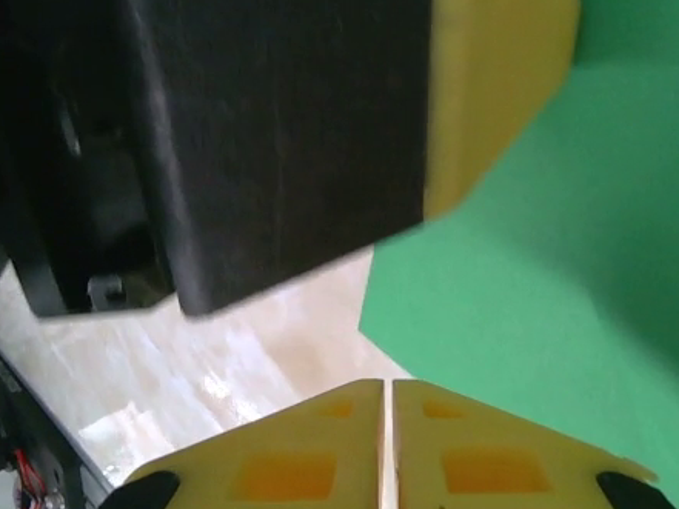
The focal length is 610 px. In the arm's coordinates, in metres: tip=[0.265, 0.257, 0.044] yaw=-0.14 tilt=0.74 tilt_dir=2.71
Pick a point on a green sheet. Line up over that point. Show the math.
Green sheet: pixel (655, 286)
Going straight down, the gripper lands at: (511, 322)
Error right in the picture ~ 0.026 m
Error up in the picture ~ 0.015 m
Picture right, in the arm's axes = (cos(yaw), sin(yaw)) = (cos(-0.14), sin(-0.14)) = (0.990, -0.140)
Picture up, in the arm's axes = (-sin(yaw), cos(yaw)) = (0.140, 0.990)
Move = error right * picture right + error up * picture up = 0.026 * (0.990, -0.140) + 0.015 * (0.140, 0.990) = (0.028, 0.011) m
New position = tip + move = (0.265, 0.257) + (0.028, 0.011) = (0.293, 0.268) m
Length of the move = sqrt(0.028**2 + 0.011**2) = 0.030 m
Lined up already (within 0.02 m)? 0.030 >= 0.02, so no
